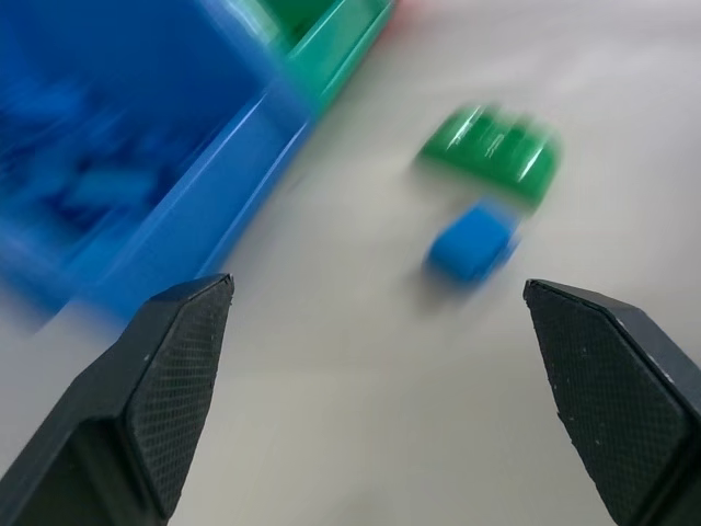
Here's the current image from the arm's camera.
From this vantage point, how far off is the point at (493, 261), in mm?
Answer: Its depth is about 168 millimeters.
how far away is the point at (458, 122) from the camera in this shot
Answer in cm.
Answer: 21.8 centimeters, roughly.
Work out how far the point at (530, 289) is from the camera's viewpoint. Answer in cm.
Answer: It's roughly 10.1 centimeters from the lens.
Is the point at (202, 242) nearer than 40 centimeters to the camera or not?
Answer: yep
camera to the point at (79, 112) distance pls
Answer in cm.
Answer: Roughly 22.1 centimeters.
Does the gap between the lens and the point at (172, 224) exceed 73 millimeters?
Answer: yep
